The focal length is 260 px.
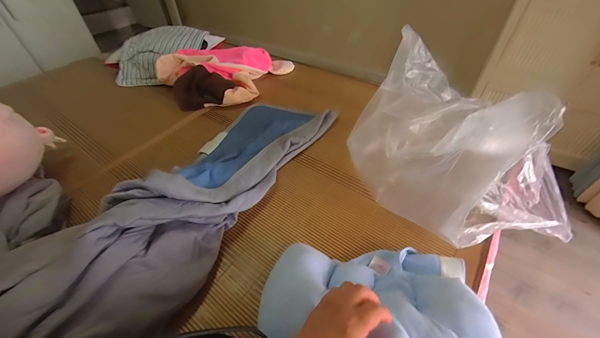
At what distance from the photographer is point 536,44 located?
1164mm

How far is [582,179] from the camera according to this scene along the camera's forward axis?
4.054 ft

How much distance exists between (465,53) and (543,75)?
0.345 m

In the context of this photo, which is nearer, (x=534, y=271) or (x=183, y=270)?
(x=183, y=270)

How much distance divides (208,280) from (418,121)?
512mm

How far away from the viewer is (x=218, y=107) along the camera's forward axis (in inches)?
36.20

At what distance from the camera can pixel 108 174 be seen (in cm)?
74.5

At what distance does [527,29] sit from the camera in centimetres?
114.8

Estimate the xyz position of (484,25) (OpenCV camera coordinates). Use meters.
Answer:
(0.867, -0.676, 1.224)

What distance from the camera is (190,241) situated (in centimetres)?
47.8

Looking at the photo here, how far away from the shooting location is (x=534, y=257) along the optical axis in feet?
3.520

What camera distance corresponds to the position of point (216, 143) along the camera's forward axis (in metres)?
0.773

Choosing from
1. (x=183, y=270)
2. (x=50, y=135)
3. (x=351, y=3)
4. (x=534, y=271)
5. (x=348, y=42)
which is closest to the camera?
(x=183, y=270)

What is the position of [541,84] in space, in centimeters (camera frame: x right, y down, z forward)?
(113.2, -39.7, 121.9)

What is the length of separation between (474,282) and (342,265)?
24.9 centimetres

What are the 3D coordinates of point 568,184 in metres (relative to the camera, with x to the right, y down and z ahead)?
(1.369, 0.080, 1.326)

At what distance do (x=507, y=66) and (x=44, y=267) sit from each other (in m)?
1.753

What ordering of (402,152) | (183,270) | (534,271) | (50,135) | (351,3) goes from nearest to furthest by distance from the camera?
(183,270)
(402,152)
(50,135)
(534,271)
(351,3)

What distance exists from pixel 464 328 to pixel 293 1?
1.674m

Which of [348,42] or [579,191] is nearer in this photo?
[579,191]

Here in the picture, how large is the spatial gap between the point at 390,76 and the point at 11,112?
88.3 cm

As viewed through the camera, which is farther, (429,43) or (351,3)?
(351,3)

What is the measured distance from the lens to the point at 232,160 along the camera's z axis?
0.701m
